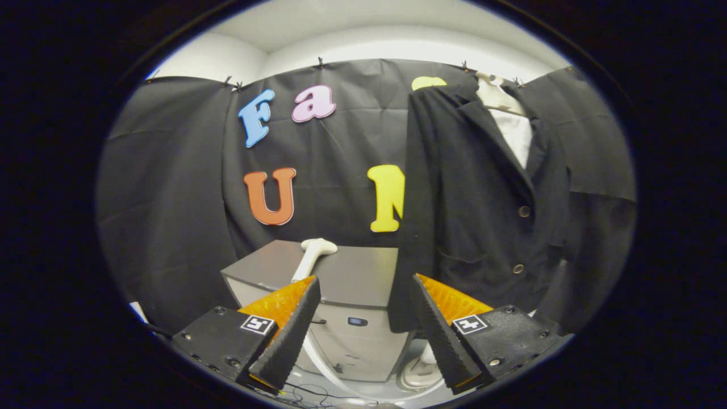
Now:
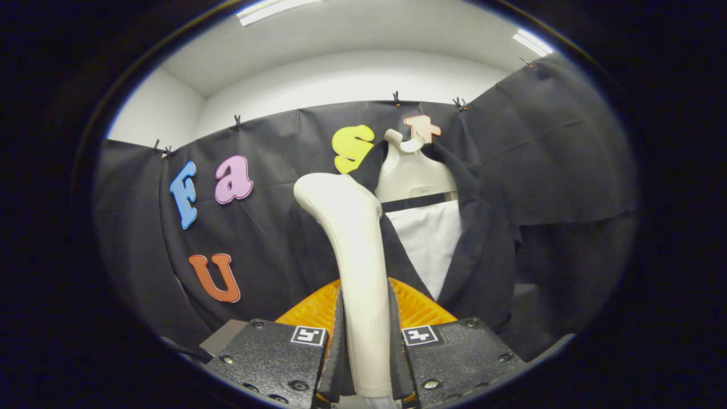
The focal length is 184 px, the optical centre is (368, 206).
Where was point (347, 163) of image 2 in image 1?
hidden
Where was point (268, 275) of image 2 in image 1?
[334, 191]
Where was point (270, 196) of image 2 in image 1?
[350, 116]
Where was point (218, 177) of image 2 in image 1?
[297, 101]
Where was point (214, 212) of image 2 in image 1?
[287, 130]
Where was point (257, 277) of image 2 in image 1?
[320, 192]
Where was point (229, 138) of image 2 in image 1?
[311, 73]
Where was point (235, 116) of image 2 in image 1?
[319, 58]
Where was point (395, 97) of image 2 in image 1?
[464, 65]
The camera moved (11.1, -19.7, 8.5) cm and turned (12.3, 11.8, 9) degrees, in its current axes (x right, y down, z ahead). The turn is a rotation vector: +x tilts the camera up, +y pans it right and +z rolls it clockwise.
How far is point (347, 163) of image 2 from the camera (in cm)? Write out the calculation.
In image 1: hidden, so can't triangulate
Depth by eye ≈ 67.5 cm
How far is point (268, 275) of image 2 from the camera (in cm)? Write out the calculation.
In image 1: (334, 191)
Lens distortion: too large to triangulate
Depth by eye ≈ 58.9 cm
